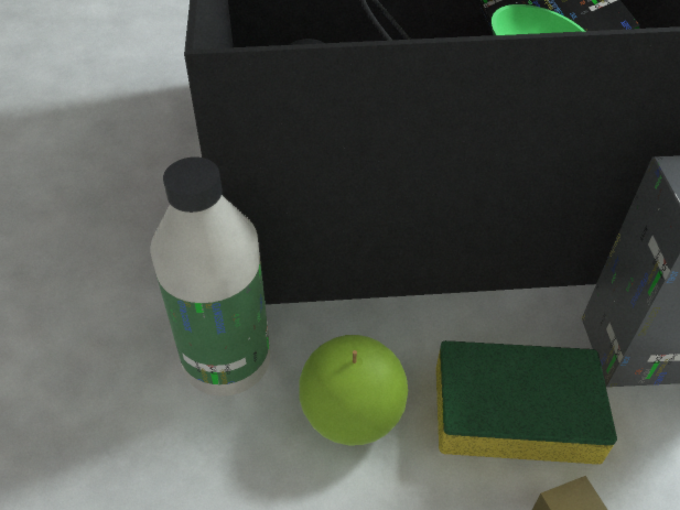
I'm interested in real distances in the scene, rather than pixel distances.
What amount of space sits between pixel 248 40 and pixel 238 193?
304mm

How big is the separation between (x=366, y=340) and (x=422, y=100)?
0.151 m

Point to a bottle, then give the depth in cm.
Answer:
(211, 281), 39.7 cm

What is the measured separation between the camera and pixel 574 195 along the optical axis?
48.2 centimetres

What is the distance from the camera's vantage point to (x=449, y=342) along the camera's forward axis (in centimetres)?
48.1

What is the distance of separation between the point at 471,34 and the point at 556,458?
0.440 meters

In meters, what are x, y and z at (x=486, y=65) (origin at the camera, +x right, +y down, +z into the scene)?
(0.081, -0.106, 0.397)

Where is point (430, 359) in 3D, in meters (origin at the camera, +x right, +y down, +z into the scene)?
(0.064, 0.075, 0.510)

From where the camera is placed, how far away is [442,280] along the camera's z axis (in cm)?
53.7

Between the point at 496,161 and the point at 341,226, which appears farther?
the point at 341,226

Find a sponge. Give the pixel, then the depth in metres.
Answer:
[522,402], 0.451 metres

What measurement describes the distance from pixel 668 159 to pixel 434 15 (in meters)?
0.350

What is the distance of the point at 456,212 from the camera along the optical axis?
1.586ft

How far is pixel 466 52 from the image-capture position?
390 mm

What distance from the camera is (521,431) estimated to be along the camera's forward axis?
43.8cm

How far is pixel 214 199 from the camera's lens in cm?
38.0

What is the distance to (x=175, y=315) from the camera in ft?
1.409

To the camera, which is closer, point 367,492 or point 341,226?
point 367,492
